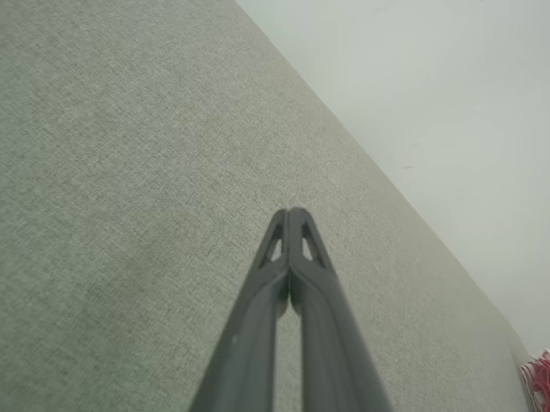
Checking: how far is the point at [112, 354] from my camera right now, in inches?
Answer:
Around 5.3 in.
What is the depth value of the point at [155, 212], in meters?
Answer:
Around 0.170 m.
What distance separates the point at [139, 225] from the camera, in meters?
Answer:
Roughly 0.161 m from the viewpoint.
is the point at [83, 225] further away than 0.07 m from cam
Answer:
Yes.
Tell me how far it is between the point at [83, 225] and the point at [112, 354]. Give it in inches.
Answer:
Looks like 2.2 in.
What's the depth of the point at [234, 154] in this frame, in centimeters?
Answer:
I'd estimate 22.9 cm.
